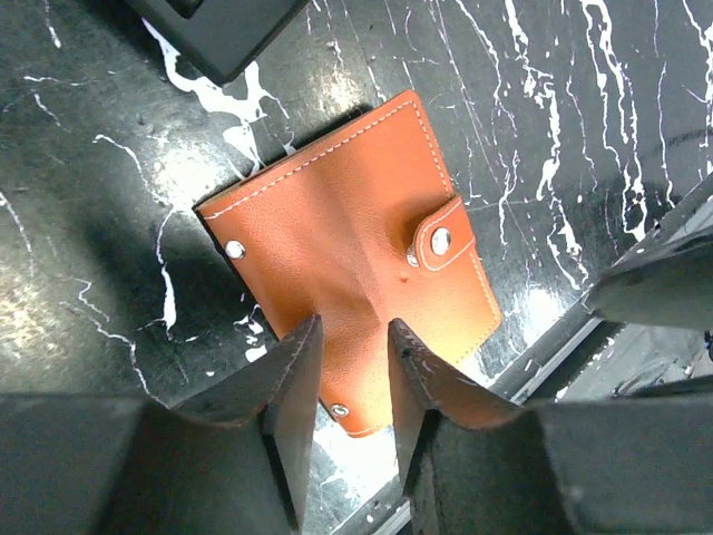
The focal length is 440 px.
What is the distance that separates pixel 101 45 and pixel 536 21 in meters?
0.173

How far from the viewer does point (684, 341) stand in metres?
0.312

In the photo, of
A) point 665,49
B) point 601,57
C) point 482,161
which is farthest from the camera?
point 665,49

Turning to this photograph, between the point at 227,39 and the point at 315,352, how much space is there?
0.290 ft

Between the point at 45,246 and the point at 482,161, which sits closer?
the point at 45,246

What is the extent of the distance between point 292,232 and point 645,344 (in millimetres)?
266

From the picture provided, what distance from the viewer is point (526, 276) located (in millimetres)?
217

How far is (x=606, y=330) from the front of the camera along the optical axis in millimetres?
268

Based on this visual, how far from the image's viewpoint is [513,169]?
19.9cm

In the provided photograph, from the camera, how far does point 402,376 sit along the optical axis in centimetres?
11.3

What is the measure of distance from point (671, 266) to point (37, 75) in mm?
154

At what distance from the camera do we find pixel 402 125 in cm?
14.8

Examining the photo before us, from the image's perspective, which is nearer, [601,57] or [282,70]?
[282,70]

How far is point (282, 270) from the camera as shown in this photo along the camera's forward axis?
0.140 metres

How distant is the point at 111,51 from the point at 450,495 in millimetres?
134

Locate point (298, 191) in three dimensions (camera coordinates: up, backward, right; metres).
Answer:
(0.025, -0.136, -0.019)

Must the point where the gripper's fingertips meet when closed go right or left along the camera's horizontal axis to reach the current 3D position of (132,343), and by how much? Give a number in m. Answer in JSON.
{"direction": "left", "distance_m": 0.067}

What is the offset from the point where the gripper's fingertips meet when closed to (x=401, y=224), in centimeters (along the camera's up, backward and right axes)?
(3.6, -0.5, 1.7)

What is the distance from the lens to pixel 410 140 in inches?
5.91

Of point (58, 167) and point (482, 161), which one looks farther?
point (482, 161)

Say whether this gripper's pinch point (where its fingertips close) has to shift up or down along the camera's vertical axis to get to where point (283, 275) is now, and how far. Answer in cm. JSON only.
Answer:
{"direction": "up", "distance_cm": 1.8}

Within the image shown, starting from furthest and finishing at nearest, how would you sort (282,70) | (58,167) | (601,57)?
1. (601,57)
2. (282,70)
3. (58,167)

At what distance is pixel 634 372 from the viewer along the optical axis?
28.7 centimetres

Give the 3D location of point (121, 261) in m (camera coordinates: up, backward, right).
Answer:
(0.003, -0.127, -0.070)

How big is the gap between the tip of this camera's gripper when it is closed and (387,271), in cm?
2.4

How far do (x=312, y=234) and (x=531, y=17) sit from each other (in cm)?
14.3

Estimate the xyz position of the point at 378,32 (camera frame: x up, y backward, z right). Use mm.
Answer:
(85, -154, 7)
